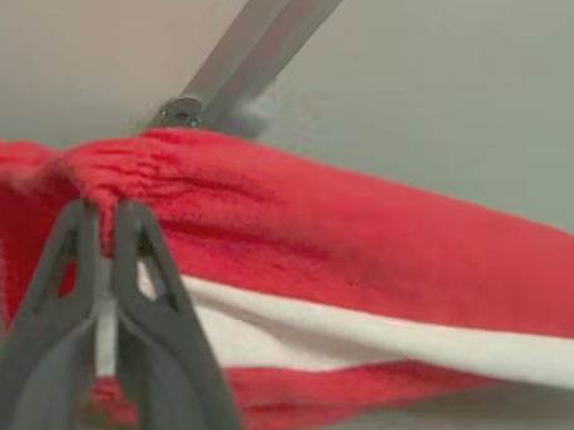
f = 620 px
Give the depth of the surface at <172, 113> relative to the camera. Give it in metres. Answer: roughly 0.489 m
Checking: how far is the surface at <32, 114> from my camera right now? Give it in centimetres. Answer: roughly 43.6 cm
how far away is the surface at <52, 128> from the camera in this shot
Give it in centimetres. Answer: roughly 45.3 cm
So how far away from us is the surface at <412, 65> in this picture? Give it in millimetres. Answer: roughly 545 mm
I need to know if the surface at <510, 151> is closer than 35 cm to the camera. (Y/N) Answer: N
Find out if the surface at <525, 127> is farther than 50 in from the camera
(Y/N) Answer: N
